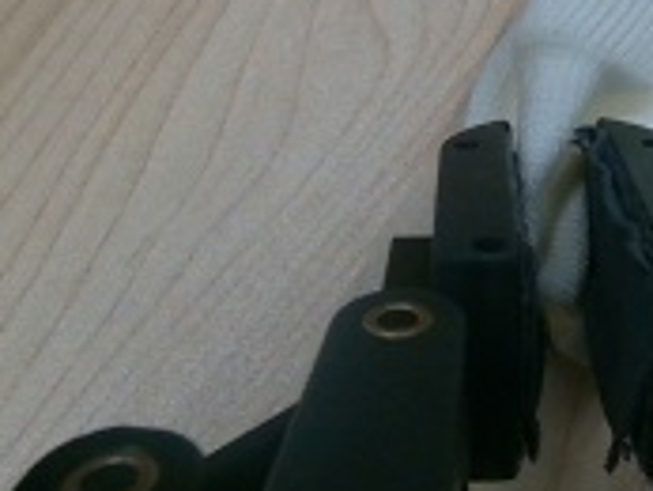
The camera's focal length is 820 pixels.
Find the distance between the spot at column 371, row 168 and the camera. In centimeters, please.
12.3 centimeters
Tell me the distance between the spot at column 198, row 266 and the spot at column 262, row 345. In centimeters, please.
1.6 centimeters
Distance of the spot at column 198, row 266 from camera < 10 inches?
yes
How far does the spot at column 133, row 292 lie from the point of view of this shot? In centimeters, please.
12.5 centimeters
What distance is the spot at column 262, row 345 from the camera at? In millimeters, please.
118 millimeters
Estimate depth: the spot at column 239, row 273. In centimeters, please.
12.2 centimeters
